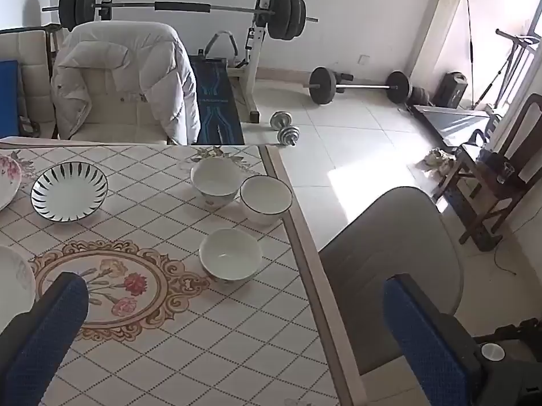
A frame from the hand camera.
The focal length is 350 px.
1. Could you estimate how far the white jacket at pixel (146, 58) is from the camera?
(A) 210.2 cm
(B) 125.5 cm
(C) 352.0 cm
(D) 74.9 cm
B
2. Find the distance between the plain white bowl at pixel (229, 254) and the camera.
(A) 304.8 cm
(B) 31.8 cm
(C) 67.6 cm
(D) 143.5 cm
C
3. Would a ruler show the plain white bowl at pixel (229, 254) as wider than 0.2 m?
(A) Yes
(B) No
B
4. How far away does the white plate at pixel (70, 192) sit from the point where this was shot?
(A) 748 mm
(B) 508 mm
A
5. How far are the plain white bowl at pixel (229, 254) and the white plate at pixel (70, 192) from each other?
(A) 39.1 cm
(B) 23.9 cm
A
